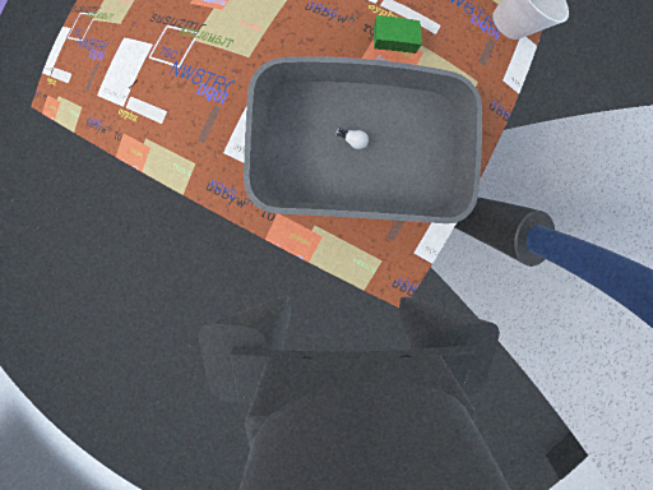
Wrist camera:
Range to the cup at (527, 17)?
It's 22.2 centimetres away.
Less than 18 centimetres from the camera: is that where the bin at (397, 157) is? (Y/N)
N
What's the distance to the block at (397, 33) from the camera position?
About 28.6 centimetres from the camera.
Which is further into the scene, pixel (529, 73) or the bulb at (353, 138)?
Pixel (529, 73), by depth.
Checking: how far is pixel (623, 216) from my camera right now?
Around 33.7 centimetres.
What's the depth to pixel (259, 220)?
It's roughly 38.6 centimetres from the lens.
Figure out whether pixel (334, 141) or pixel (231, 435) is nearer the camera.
It's pixel (334, 141).
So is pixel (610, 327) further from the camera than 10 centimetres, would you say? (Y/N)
Y
